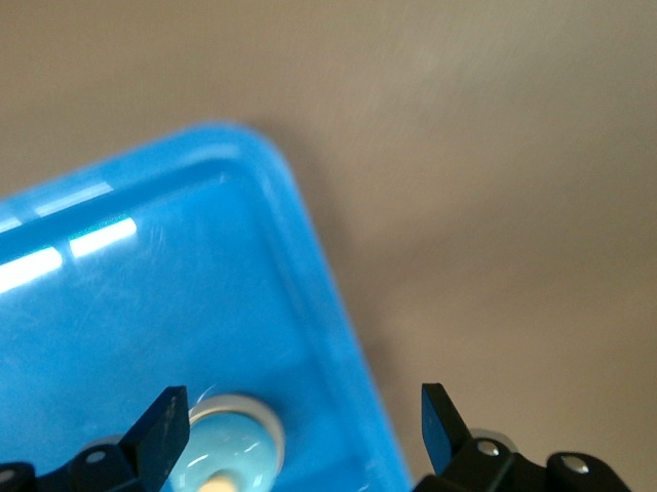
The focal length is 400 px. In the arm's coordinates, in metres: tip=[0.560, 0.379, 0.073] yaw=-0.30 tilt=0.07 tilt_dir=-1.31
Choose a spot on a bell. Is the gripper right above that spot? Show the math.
Bell: at (231, 447)
Going straight down, the gripper lands at: (306, 326)
Offset right in the image ≈ -0.042 m
Offset up in the image ≈ -0.058 m
Image right, in the arm's axes = (cos(yaw), sin(yaw)) = (cos(-0.30), sin(-0.30)) = (0.955, -0.296)
Image up, in the arm's axes = (-sin(yaw), cos(yaw)) = (0.296, 0.955)
Move = offset right × image right + offset up × image up = -0.042 × (0.955, -0.296) + (-0.058) × (0.296, 0.955) = (-0.057, -0.043) m
Goal = tip + move = (0.560, 0.379) + (-0.057, -0.043) = (0.503, 0.336) m
Length of the move = √((-0.057)² + (-0.043)²) = 0.071 m
Lined up (within 0.02 m)? 0.071 ≥ 0.02, so no
